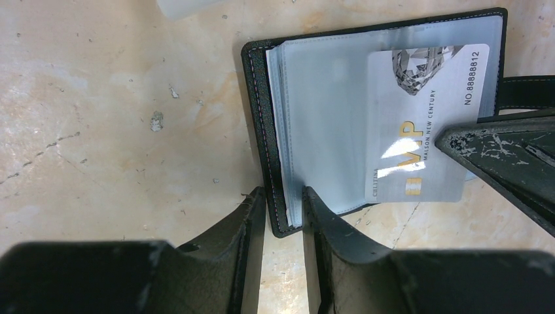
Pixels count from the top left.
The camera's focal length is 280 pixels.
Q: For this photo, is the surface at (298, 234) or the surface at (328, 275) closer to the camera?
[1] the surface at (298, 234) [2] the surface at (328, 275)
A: [2]
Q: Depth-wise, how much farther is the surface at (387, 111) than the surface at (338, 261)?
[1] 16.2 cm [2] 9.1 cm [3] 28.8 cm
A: [2]
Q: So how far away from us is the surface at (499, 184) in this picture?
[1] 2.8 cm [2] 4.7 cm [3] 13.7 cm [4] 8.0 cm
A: [3]
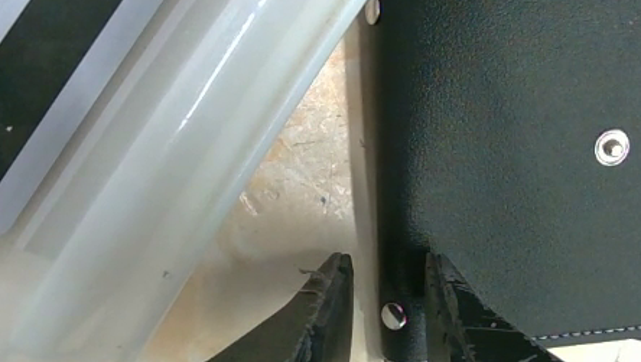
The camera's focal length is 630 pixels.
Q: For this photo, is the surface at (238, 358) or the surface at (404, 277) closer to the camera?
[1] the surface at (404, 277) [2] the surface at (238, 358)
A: [2]
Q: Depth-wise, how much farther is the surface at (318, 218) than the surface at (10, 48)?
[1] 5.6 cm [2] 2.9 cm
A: [2]
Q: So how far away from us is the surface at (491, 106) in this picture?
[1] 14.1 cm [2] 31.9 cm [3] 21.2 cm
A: [1]
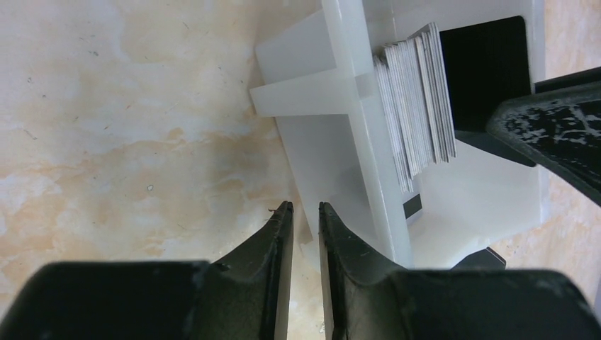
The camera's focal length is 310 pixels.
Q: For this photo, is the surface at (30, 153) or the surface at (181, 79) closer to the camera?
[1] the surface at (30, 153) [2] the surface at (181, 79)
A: [1]
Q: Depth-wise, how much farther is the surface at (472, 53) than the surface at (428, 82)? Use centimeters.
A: 2.1 cm
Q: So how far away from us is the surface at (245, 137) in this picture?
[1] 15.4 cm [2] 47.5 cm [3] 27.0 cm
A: [1]
